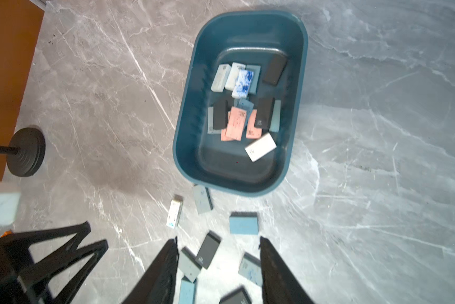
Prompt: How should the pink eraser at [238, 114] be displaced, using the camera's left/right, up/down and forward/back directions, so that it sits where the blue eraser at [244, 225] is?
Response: 0.4 inches to the right, then 6.3 inches down, then 0.3 inches forward

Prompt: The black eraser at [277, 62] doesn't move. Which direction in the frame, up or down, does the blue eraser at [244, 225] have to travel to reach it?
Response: up

